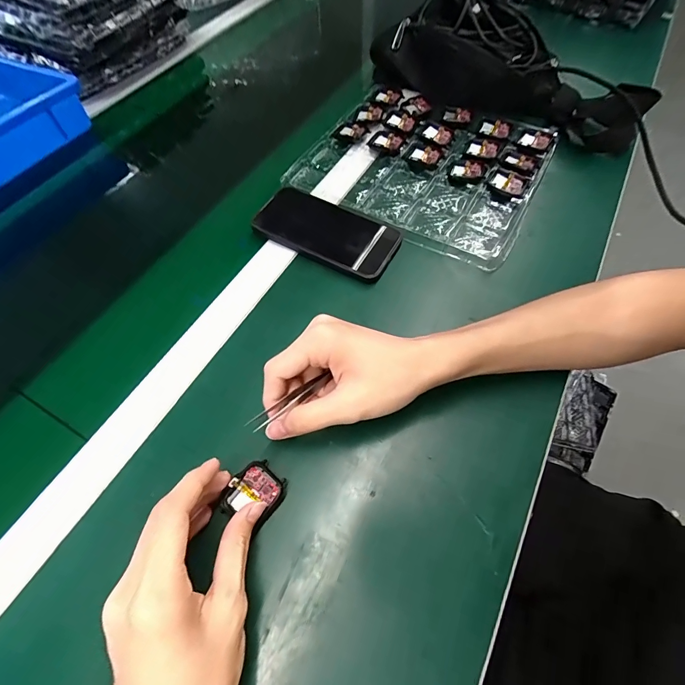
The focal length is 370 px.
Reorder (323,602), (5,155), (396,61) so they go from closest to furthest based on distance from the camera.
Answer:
1. (323,602)
2. (5,155)
3. (396,61)

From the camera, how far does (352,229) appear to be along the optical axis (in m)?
0.431

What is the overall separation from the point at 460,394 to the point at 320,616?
19.5 cm

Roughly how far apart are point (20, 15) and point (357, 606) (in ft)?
2.757

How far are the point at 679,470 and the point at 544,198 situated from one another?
0.606 m

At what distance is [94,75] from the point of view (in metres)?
0.589

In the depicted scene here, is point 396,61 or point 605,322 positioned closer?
point 605,322

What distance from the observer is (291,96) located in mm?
952

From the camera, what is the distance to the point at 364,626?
253mm

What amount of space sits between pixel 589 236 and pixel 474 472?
1.250 feet

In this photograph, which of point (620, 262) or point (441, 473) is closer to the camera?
point (441, 473)

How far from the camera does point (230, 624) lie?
21.9 cm

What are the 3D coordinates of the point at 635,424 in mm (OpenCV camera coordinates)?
(558, 156, 714)

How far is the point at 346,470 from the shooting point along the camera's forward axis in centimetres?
30.5

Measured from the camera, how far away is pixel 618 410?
71.7 centimetres

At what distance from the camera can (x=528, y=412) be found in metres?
0.316

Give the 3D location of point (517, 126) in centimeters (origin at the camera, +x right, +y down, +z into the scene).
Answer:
(23.6, -29.3, 50.8)

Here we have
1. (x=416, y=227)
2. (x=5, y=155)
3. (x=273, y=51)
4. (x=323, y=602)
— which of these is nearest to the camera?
(x=323, y=602)

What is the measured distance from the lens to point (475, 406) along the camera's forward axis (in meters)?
0.318

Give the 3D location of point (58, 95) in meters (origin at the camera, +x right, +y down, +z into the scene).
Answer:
(-0.386, -0.336, 0.509)

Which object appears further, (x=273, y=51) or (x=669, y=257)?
(x=273, y=51)

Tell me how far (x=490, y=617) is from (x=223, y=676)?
0.174 metres

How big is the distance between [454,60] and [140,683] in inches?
26.77
